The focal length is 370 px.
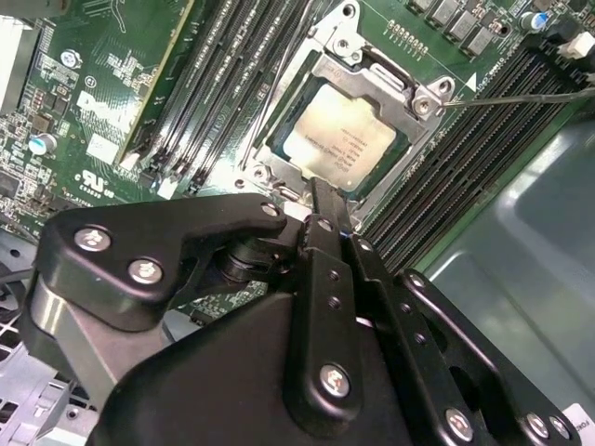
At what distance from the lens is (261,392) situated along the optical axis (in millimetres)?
61

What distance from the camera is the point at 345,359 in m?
0.068

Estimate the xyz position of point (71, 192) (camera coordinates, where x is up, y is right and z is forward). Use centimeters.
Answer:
(1.5, -12.0, 19.4)

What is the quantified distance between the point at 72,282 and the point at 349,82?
140 millimetres

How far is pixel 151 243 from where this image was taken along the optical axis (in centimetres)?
7.6

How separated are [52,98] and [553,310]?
0.236 meters

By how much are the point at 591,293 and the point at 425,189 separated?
0.084 metres

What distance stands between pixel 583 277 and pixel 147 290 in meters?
0.157

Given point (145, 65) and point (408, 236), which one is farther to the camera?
point (408, 236)

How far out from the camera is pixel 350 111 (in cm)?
17.0

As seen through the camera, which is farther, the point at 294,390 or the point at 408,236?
the point at 408,236

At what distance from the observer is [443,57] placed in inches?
6.55

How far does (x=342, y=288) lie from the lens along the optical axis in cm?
9.0

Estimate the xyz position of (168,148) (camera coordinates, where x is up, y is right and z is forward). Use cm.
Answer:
(3.6, -6.2, 17.9)

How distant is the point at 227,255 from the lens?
0.357 ft

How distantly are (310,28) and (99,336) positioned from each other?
0.147m

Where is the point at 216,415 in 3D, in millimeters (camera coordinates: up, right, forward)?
(-29, -12, 54)

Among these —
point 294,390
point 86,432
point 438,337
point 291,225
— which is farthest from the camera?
point 86,432

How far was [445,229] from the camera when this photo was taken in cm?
20.5

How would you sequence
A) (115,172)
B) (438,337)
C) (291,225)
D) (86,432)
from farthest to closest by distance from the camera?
1. (115,172)
2. (86,432)
3. (291,225)
4. (438,337)

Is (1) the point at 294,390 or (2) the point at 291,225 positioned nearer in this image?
(1) the point at 294,390

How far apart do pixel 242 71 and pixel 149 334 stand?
0.132 metres

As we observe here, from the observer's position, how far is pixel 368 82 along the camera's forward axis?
0.165 metres
